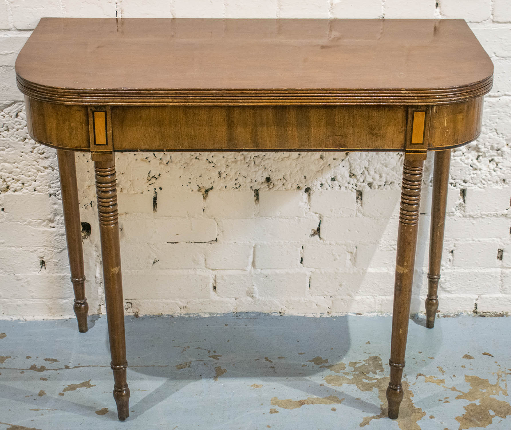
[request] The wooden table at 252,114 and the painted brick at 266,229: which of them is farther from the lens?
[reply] painted brick
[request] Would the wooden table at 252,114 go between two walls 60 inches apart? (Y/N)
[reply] Y.
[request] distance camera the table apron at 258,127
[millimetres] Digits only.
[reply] 1686
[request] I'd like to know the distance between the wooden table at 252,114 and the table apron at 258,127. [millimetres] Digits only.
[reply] 25
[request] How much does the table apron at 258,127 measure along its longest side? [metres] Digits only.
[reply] 0.800
